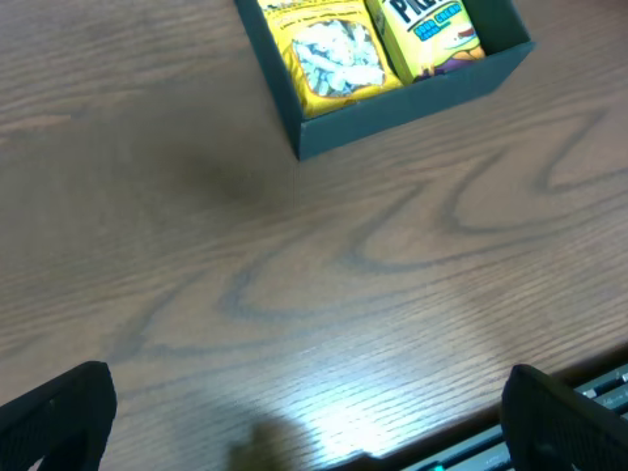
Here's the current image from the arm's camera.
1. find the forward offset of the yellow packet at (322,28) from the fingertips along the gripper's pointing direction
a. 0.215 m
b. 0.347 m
b
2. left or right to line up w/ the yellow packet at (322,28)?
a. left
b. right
b
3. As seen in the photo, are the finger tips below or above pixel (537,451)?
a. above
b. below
a
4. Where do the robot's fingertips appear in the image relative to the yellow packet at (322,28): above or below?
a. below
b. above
a
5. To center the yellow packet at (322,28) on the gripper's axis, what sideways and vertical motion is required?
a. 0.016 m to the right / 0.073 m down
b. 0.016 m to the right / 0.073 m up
b
